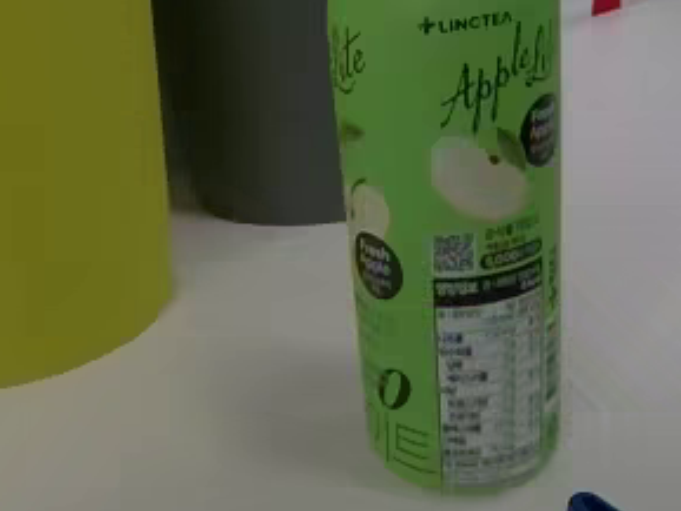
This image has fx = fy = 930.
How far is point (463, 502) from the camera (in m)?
0.291
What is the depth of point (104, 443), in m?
0.353
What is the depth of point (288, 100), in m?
0.482
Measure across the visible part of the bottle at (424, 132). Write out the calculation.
True span ~ 6.1 cm
Edge pixels: (337, 134), (558, 130)
Span in pixels = sqrt((558 - 337)**2 + (134 - 130)**2) = 221 px
